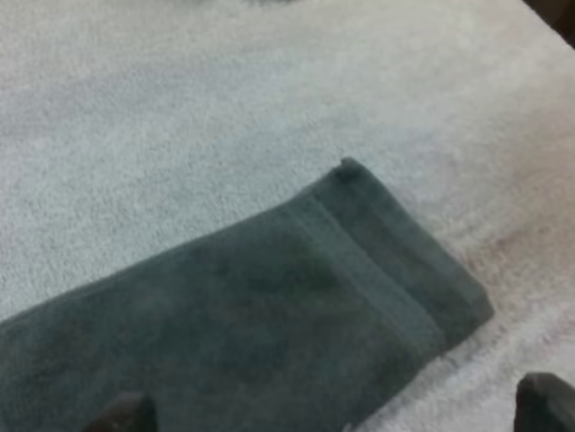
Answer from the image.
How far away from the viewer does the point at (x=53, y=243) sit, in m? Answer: About 0.373m.
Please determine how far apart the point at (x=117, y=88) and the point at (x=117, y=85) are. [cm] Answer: About 0.3cm.
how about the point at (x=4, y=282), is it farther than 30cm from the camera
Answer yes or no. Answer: Yes.
